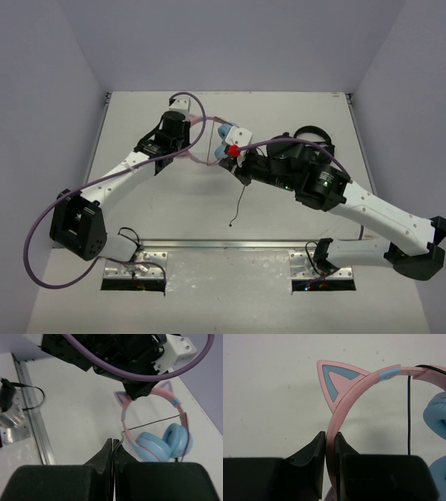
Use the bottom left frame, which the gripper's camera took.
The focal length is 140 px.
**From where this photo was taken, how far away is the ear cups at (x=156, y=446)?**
323 millimetres.

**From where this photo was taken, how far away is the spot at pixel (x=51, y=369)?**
589 millimetres.

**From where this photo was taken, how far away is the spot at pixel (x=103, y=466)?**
74 millimetres.

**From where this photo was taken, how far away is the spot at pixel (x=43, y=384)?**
551 millimetres.

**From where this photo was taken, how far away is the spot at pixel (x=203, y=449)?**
576 millimetres.

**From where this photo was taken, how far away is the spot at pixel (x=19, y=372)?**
548 millimetres.

